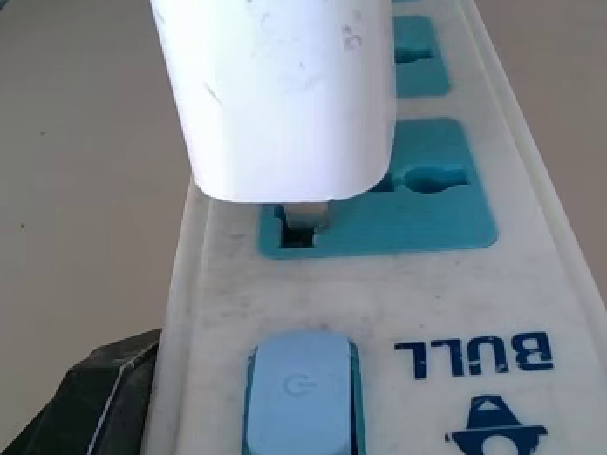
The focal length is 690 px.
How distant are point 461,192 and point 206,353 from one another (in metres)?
0.04

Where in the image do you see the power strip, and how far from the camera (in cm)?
(421,394), 7.5 cm

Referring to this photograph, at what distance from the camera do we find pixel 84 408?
0.234ft

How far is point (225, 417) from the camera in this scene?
0.08 meters

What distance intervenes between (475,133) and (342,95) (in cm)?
4.1

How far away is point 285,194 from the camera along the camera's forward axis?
89 millimetres

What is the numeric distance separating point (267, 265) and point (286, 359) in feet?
0.06

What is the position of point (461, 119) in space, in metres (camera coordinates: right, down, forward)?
(0.026, -0.018, 0.116)

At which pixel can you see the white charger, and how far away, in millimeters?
[272,30], 73 millimeters

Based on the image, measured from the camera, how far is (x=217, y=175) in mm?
87

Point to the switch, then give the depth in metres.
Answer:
[300,408], 0.073 metres

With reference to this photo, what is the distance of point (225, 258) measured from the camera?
0.10 m

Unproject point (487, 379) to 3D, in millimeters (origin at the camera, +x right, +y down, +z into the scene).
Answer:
(21, 17, 76)

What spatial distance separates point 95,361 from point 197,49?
0.04 meters

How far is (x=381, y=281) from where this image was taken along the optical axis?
0.09 metres

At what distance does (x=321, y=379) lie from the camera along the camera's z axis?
7.5 cm

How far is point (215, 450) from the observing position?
0.07m
